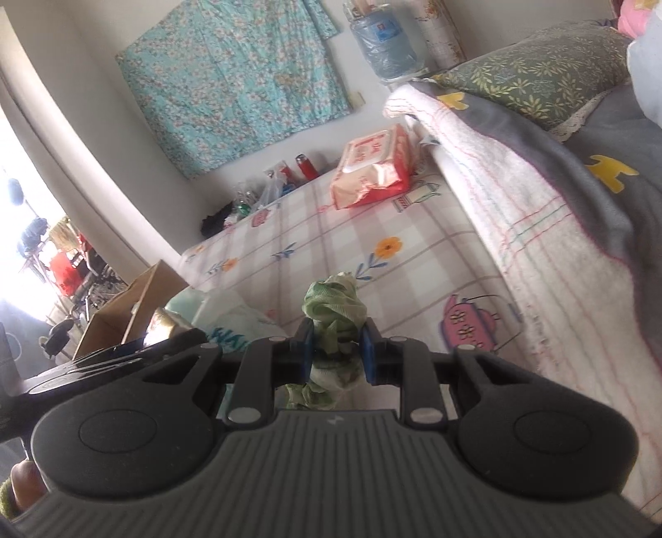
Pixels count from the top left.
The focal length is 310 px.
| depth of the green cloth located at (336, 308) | 13 cm |
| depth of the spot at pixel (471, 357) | 8 cm |
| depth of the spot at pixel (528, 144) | 26 cm |
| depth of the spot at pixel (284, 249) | 51 cm |
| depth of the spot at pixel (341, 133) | 184 cm |
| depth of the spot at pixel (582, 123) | 28 cm |
